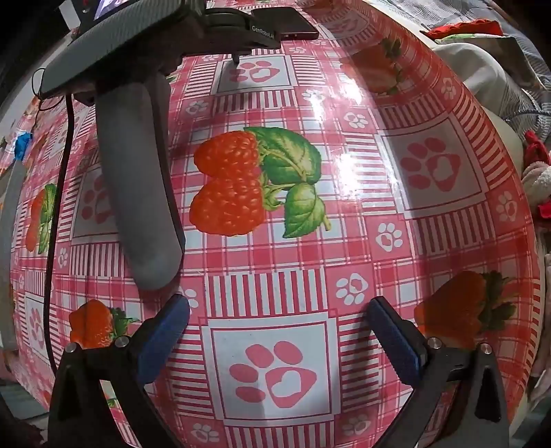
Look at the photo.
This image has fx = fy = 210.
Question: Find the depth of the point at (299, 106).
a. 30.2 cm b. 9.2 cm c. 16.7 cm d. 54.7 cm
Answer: c

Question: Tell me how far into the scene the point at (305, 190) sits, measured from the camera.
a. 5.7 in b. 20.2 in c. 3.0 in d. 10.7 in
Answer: a

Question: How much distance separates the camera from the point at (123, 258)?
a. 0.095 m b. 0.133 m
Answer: b

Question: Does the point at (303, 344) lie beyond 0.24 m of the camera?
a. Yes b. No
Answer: b

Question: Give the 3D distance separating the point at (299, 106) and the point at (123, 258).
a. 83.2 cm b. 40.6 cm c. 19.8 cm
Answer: c

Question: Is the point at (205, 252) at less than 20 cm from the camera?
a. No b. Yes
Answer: b

